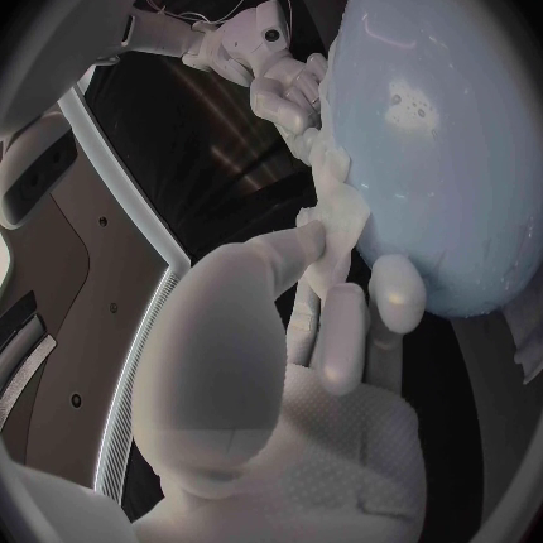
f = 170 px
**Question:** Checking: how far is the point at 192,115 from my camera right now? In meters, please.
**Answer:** 0.844 meters

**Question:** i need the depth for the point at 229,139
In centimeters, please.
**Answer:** 94.7 centimeters

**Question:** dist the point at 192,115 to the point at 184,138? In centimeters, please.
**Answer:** 14.0 centimeters

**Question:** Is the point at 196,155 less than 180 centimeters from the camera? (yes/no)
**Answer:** Yes

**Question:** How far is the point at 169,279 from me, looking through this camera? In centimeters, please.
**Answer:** 140.9 centimeters

